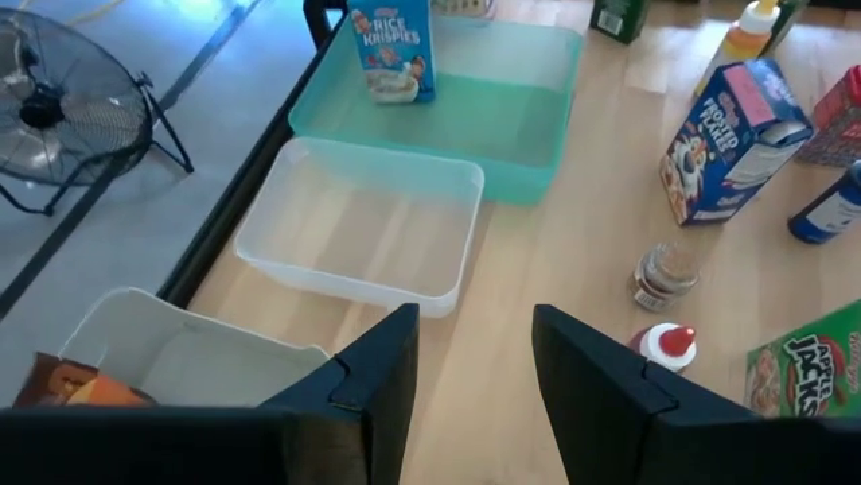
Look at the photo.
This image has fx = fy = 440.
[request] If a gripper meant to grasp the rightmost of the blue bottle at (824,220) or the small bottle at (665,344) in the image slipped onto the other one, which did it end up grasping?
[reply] The small bottle.
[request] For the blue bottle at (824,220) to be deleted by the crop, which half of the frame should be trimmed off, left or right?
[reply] Right.
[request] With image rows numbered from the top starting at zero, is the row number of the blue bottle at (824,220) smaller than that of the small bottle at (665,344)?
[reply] Yes.
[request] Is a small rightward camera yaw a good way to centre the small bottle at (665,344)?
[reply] Yes.
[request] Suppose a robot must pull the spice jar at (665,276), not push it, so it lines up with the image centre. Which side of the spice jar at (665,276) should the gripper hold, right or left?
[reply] Left.
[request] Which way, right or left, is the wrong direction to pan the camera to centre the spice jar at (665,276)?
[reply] Left.
